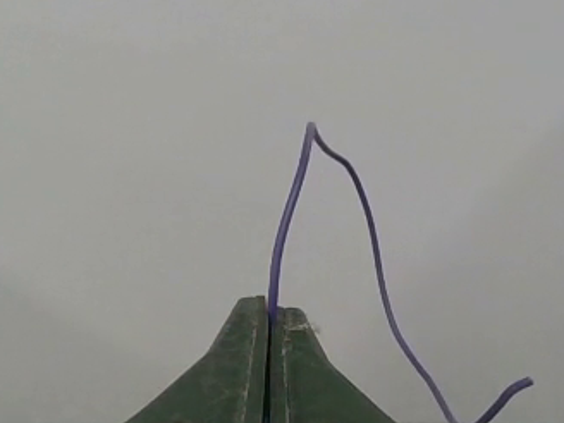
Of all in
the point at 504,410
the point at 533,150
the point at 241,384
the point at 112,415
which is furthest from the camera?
the point at 112,415

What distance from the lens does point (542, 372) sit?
1.735ft

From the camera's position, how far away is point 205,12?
513 millimetres

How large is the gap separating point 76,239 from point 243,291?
0.143m

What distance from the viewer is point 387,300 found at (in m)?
0.531

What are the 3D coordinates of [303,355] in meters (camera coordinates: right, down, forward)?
(0.003, 0.023, 0.108)

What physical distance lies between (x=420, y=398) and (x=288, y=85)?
27.4cm

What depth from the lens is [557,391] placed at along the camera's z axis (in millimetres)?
530

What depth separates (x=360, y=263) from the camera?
52.9 centimetres

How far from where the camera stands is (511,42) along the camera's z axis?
0.498 m

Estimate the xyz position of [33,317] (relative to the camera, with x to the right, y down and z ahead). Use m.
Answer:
(-0.211, 0.090, 0.567)

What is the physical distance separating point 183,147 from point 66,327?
0.613 feet

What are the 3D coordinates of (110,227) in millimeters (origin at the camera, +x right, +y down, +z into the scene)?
(-138, 13, 544)

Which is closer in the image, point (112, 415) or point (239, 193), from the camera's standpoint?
point (239, 193)

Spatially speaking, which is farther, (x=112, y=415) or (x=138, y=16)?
(x=112, y=415)

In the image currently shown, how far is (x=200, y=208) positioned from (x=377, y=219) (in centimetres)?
13.9

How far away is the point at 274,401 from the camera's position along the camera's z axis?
8.9cm

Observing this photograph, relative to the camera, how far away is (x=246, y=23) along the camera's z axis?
511 mm

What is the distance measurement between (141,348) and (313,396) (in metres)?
0.498

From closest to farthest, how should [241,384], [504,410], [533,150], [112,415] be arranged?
[241,384]
[533,150]
[504,410]
[112,415]

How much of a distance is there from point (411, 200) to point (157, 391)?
27.2 cm

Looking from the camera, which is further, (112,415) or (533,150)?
(112,415)

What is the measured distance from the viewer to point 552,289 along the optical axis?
0.513 meters
